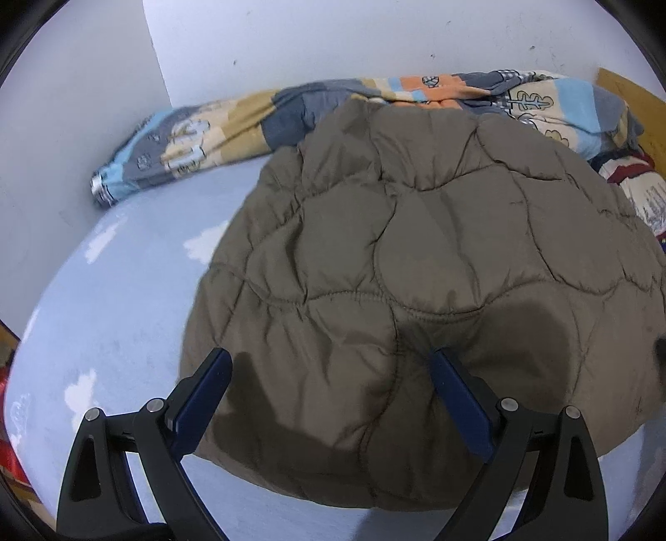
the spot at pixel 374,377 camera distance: 4.1 in.
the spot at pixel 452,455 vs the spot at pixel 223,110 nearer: The spot at pixel 452,455.
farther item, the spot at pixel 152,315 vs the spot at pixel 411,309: The spot at pixel 152,315.
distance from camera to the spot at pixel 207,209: 15.5 in.
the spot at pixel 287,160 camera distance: 8.9 in.
